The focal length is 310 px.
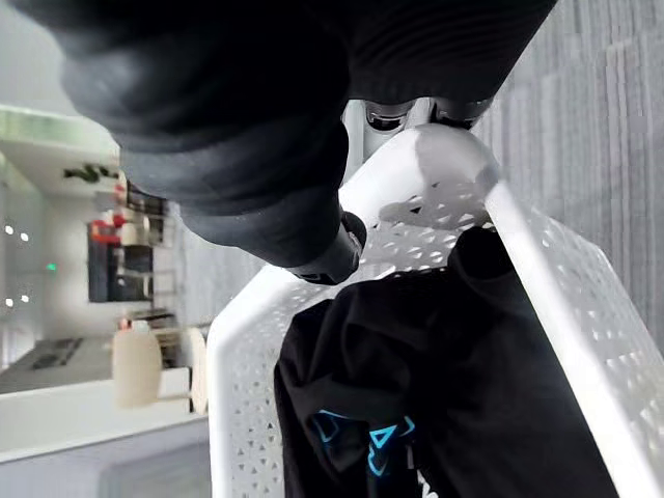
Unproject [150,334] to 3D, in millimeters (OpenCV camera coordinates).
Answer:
(-881, 381, 1601)

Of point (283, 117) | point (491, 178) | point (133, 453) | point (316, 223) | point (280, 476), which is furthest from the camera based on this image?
point (133, 453)

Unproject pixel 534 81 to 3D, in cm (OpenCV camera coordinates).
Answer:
(41.1, -34.8, 60.7)

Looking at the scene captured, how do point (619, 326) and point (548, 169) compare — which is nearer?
point (619, 326)

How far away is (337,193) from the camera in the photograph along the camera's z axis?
0.07m

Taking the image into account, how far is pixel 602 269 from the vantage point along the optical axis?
17.4cm

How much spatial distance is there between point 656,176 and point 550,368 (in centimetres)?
59.9

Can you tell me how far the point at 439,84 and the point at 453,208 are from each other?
6.0cm

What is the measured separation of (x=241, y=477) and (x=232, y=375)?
7.2 centimetres

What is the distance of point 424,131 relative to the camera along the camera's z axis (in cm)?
11.2

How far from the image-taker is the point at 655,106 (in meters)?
0.49

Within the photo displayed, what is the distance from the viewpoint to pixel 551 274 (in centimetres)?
10.0

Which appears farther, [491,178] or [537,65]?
[537,65]

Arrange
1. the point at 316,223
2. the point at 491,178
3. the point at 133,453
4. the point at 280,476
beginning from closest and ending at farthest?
the point at 316,223
the point at 491,178
the point at 280,476
the point at 133,453

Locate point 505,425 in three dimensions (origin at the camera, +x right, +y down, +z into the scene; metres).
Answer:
(0.080, 0.073, 0.137)

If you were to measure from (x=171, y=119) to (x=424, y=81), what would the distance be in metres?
0.07

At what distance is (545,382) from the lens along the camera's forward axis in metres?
0.13

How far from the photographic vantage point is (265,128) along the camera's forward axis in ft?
0.16

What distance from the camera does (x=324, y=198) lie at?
67 millimetres

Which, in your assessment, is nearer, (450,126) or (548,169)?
(450,126)

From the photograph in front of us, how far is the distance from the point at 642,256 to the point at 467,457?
59.0 centimetres

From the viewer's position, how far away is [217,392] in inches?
9.62

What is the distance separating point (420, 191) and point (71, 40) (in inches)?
4.22
